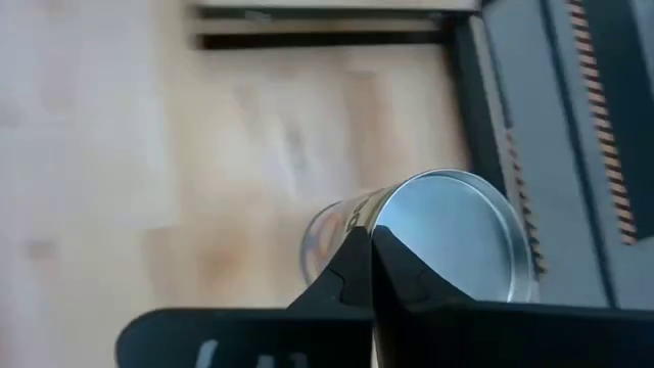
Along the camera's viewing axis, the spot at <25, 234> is 0.18 metres out.
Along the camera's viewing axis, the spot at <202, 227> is 0.21 metres out.
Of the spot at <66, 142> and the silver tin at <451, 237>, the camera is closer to the silver tin at <451, 237>.
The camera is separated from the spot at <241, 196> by 0.22 metres.
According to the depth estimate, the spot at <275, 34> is 0.24 metres from the camera.
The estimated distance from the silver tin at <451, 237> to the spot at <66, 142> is 0.22 metres.
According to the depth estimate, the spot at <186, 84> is 0.22 metres from the camera.
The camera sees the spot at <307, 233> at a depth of 0.23 metres.
